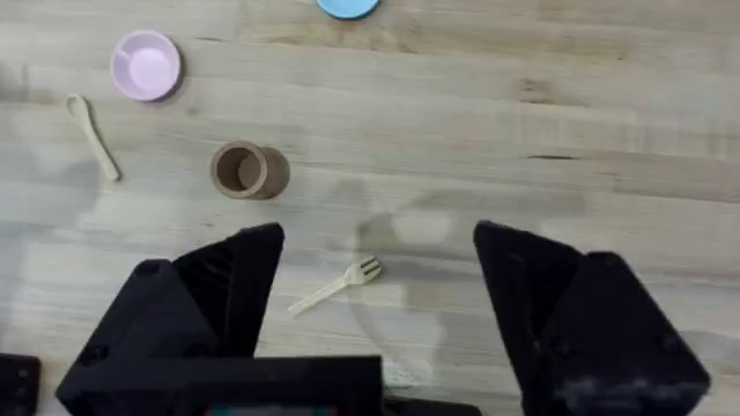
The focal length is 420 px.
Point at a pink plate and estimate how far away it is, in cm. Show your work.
Location: (145, 62)
Opposite edges: (145, 30), (145, 99)
Apparent size = 99 - 30 = 69 px
Actual size ≈ 7.8 cm
Distance from the camera = focal length × actual size / apparent size = 420 × 7.8 / 69 = 47.5 cm
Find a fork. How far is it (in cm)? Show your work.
Location: (365, 269)
Opposite edges: (287, 309), (378, 263)
Apparent size = √((378 - 287)² + (309 - 263)²) = 102 px
Actual size ≈ 11.4 cm
Distance from the camera = focal length × actual size / apparent size = 420 × 11.4 / 102 = 46.9 cm
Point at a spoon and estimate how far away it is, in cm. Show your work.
Location: (78, 109)
Opposite edges: (71, 95), (114, 180)
Apparent size = √((114 - 71)² + (180 - 95)²) = 95 px
Actual size ≈ 11.1 cm
Distance from the camera = focal length × actual size / apparent size = 420 × 11.1 / 95 = 49.1 cm
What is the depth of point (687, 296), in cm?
45.3
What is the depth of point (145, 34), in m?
0.472
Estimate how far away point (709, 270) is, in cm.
45.2
